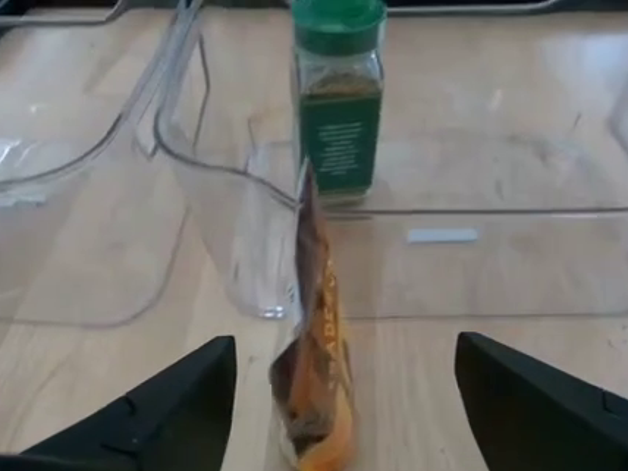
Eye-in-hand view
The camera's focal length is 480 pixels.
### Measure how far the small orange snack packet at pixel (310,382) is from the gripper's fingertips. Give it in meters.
roughly 0.011 meters

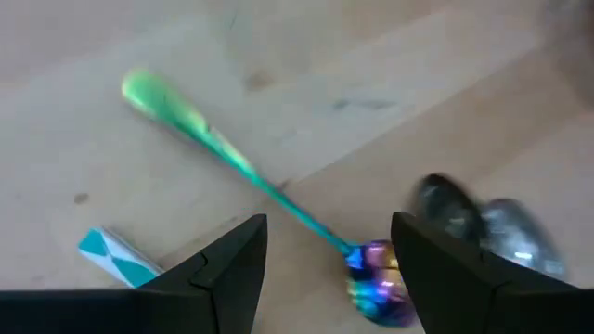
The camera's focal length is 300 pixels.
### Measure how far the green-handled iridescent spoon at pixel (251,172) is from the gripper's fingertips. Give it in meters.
roughly 0.046 meters

